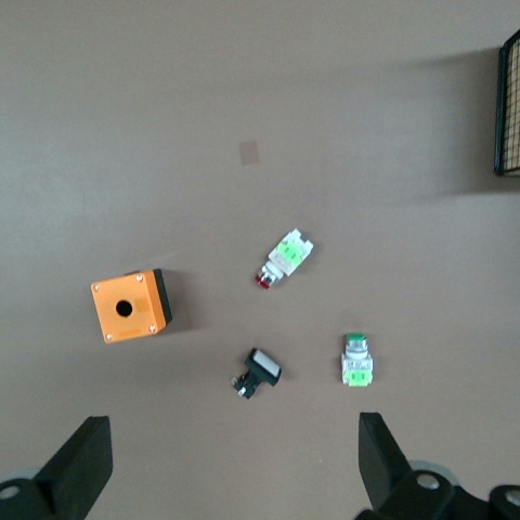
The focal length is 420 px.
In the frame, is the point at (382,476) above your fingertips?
no
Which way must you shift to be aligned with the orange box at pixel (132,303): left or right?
left
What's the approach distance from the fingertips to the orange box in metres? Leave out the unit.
0.354
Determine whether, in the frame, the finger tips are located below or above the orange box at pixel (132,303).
below
